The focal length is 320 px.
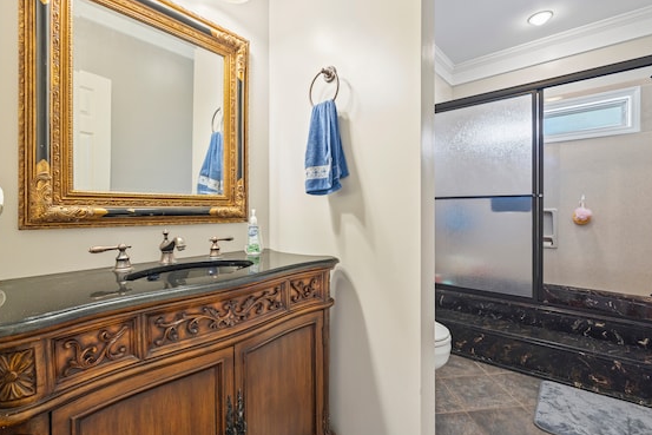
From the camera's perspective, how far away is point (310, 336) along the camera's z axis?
1276 millimetres

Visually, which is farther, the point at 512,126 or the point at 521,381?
the point at 512,126

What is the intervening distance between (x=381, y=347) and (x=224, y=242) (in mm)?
872

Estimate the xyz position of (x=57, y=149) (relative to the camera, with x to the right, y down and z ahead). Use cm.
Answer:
(-88, -23, 108)

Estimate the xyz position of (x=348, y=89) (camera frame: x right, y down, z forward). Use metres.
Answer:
(0.10, -0.58, 1.41)

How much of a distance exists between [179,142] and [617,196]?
3519 mm

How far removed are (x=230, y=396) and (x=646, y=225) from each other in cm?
347

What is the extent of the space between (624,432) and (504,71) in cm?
303

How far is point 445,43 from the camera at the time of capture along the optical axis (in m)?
2.92

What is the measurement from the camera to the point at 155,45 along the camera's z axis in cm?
132

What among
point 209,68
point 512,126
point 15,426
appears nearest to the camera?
point 15,426

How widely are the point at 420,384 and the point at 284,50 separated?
1694 millimetres

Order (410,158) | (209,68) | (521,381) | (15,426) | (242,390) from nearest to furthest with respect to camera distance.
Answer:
(15,426) → (242,390) → (410,158) → (209,68) → (521,381)

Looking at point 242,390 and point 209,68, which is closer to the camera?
point 242,390

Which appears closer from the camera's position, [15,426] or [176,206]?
[15,426]

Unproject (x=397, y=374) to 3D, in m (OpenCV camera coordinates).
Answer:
(0.30, 0.64, 1.29)

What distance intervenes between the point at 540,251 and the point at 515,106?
129 cm

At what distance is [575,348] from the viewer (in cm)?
202

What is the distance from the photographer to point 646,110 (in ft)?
8.36

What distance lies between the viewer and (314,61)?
60.5 inches

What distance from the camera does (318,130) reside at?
141 centimetres

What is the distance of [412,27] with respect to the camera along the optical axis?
120cm

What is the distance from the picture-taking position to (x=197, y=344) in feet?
2.95
